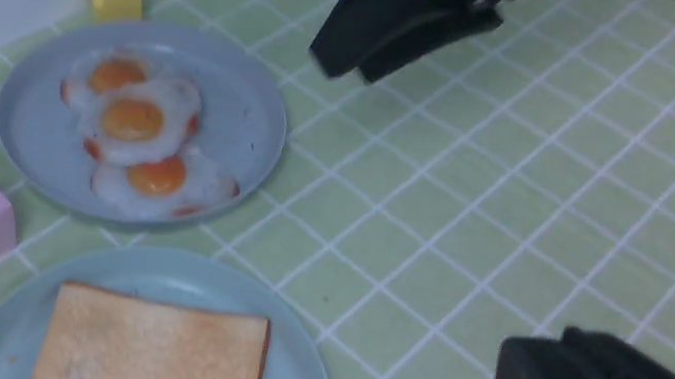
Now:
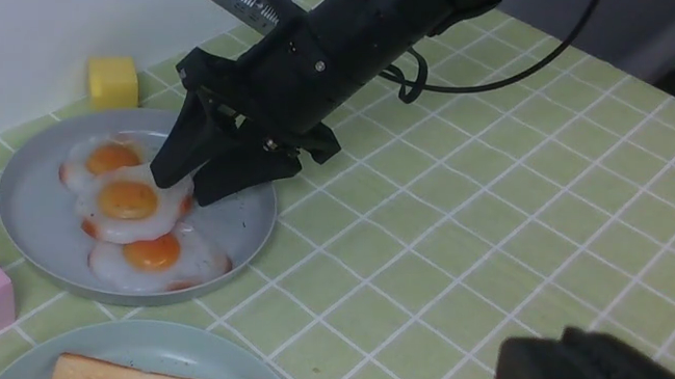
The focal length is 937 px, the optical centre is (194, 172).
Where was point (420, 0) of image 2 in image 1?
moved
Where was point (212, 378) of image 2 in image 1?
[219, 307]
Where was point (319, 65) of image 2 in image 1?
moved
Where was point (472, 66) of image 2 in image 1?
out of view
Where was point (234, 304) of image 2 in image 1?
[241, 230]
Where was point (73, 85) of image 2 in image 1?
out of view
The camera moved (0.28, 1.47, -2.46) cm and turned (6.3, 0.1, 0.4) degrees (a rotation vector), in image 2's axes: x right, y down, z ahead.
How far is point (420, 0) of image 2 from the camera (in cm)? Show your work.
Same point in image 1: it moved, so can't triangulate
Depth ≈ 53.0 cm
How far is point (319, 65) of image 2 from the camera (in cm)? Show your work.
Same point in image 1: it moved, so can't triangulate
Depth ≈ 55.1 cm
